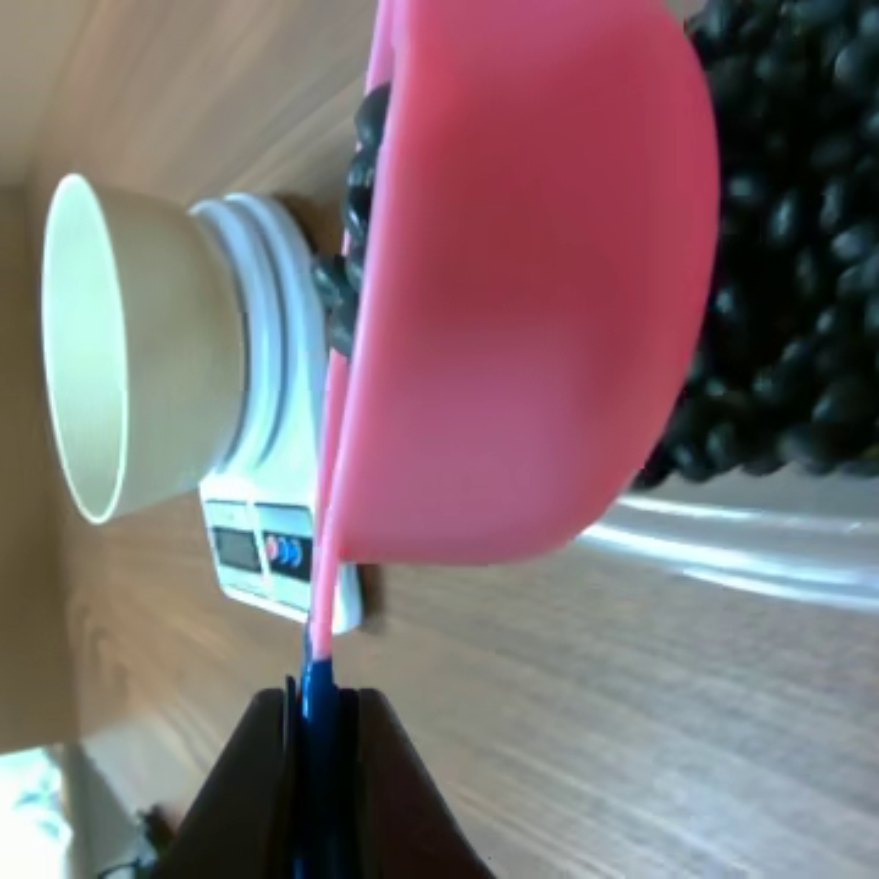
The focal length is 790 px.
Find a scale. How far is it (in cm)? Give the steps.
Pixel: (260, 487)
Edges: (256, 195), (267, 608)
Apparent size = √((267 - 256)² + (608 - 195)²) = 413 px
Real size ≈ 21.4 cm
Depth = focal length × real size / apparent size = 790 × 21.4 / 413 = 40.9 cm
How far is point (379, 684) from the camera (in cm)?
36.8
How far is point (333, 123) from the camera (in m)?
0.354
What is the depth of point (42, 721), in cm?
111.0
